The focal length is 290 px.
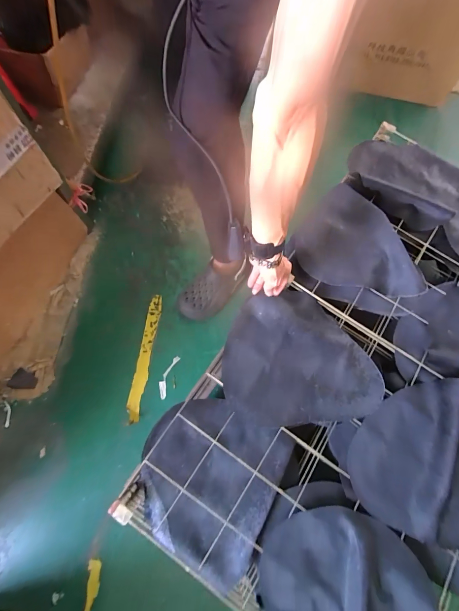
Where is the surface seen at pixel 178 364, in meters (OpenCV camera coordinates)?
(-0.156, 0.179, 0.892)

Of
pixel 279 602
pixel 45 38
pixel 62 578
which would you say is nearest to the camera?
pixel 279 602

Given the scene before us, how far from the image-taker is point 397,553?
1.813ft

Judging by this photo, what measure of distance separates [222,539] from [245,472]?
124mm

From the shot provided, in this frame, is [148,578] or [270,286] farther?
[148,578]

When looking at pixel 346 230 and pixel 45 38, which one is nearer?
pixel 346 230

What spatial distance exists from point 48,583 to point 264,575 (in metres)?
0.588

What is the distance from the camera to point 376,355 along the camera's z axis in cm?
70.6

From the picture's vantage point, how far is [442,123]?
1.366 metres

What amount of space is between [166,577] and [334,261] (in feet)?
2.986

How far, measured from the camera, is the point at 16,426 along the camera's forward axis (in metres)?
0.828

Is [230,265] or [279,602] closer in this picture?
[279,602]

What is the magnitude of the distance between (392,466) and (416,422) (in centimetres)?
10.9

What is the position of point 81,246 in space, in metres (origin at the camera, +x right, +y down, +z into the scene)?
(-0.497, -0.198, 0.987)

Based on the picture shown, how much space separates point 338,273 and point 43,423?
2.972 ft

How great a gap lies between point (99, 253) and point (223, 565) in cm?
92.0

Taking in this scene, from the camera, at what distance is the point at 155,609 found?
726 millimetres

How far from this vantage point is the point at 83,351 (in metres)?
0.914

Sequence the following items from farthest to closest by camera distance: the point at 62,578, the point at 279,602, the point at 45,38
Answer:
the point at 45,38 → the point at 62,578 → the point at 279,602

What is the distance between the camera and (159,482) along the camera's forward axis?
1.903ft

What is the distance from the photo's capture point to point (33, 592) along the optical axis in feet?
2.387

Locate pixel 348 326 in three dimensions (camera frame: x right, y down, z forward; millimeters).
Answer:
(299, 54, 736)

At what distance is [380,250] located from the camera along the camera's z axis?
749 millimetres
